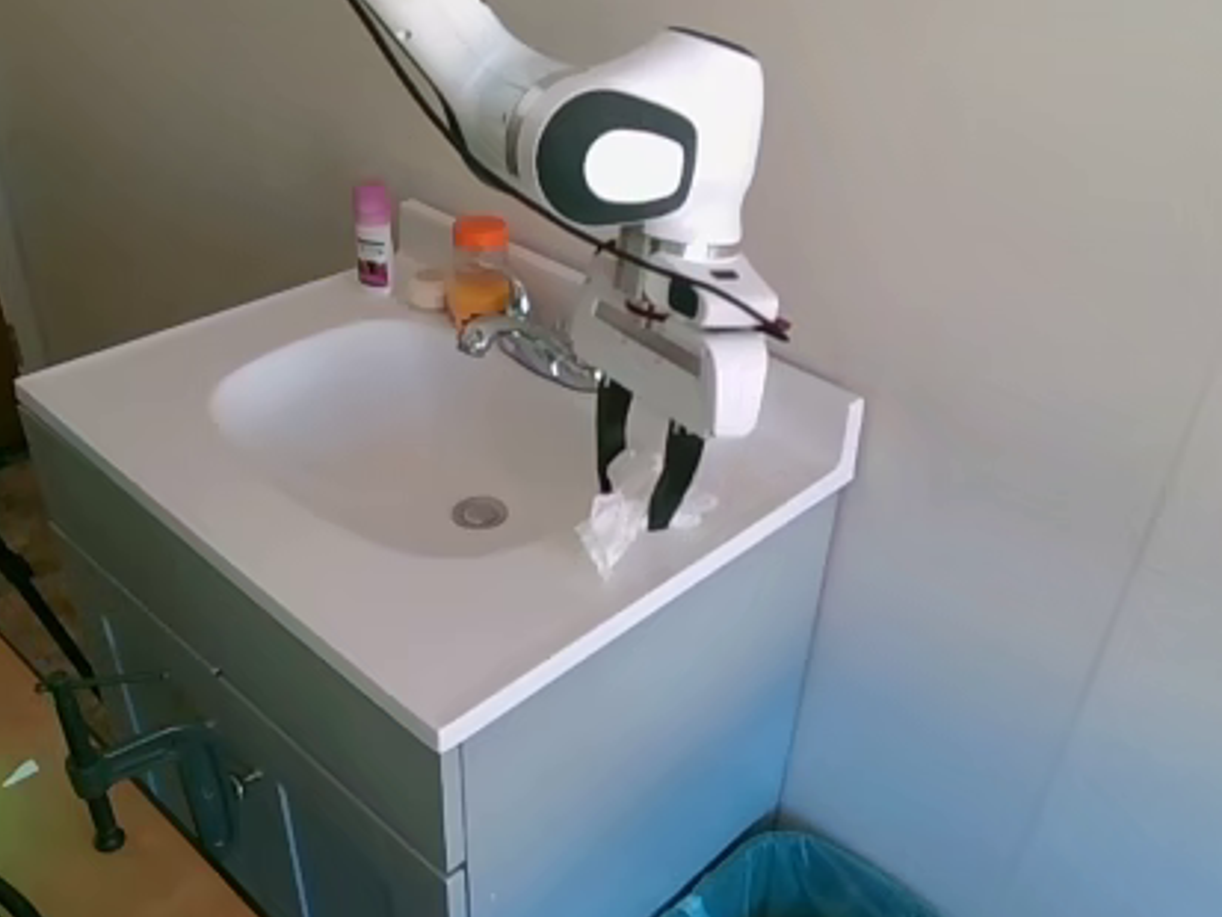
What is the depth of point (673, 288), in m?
0.78
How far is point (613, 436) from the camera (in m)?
0.92
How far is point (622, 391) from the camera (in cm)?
90.4
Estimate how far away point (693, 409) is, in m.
0.80
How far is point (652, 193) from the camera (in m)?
0.73
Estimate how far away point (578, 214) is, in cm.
73.2
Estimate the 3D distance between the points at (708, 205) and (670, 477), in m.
0.20
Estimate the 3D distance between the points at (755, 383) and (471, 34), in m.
0.30
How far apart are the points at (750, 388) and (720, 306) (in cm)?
6.3
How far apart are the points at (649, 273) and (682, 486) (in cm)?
16.3
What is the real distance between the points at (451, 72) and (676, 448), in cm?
29.9
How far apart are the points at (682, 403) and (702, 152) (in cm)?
16.9
